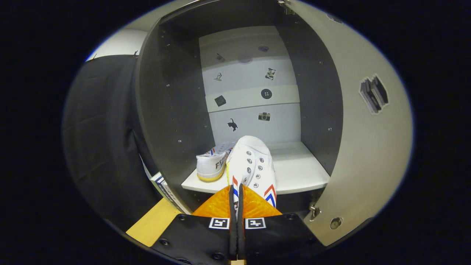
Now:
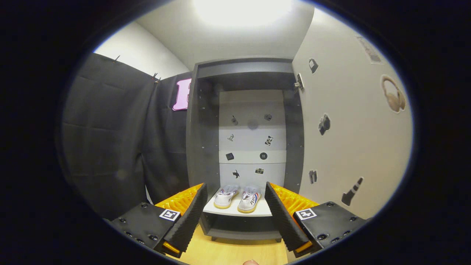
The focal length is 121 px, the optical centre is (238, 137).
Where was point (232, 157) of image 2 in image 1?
[223, 101]
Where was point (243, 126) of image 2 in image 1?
[232, 61]
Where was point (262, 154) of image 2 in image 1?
[264, 92]
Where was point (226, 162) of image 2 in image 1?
[217, 110]
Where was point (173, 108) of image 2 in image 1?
hidden
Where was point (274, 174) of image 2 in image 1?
[285, 119]
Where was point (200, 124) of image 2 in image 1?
[162, 59]
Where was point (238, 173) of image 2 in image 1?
[236, 124]
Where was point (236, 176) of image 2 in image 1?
[233, 128]
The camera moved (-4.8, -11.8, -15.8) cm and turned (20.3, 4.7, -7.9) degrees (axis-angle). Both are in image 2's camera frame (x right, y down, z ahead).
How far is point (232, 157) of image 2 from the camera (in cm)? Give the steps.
In image 1: (223, 101)
Lens distortion: too large to triangulate
Estimated depth ≈ 60.7 cm
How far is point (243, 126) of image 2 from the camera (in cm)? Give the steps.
In image 1: (232, 61)
Lens distortion: too large to triangulate
Estimated depth ≈ 62.2 cm
